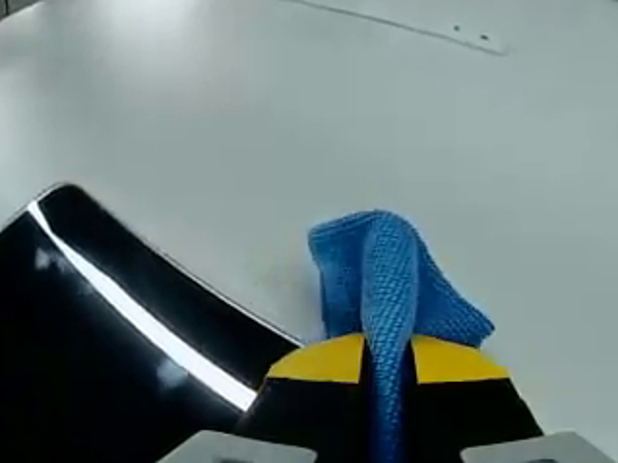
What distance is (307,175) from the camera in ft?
0.76

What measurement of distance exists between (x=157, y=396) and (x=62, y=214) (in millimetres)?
126

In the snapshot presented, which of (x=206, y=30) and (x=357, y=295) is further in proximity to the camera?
(x=206, y=30)

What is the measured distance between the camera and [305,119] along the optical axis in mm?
270

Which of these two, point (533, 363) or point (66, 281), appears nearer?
point (533, 363)

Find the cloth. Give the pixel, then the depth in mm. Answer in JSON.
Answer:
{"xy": [386, 287], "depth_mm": 115}

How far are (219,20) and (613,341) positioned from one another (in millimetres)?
463

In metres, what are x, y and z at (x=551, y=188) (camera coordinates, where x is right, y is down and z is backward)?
(0.148, -0.022, -0.219)

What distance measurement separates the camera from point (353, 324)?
0.427ft

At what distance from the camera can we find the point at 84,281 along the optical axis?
0.18 m

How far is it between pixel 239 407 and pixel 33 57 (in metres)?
0.46

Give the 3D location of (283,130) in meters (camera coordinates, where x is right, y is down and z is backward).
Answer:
(-0.017, -0.065, -0.261)

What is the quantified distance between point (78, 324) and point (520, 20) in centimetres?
56.9

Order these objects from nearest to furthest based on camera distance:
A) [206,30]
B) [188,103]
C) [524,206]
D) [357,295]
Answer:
[357,295]
[524,206]
[188,103]
[206,30]

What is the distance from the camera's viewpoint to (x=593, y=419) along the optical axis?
0.13 m

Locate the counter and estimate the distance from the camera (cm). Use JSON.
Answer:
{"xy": [537, 150], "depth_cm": 24.5}

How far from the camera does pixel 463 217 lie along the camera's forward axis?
0.679 feet

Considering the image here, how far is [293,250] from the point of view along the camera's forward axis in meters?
0.20

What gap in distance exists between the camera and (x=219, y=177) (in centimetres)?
23.2
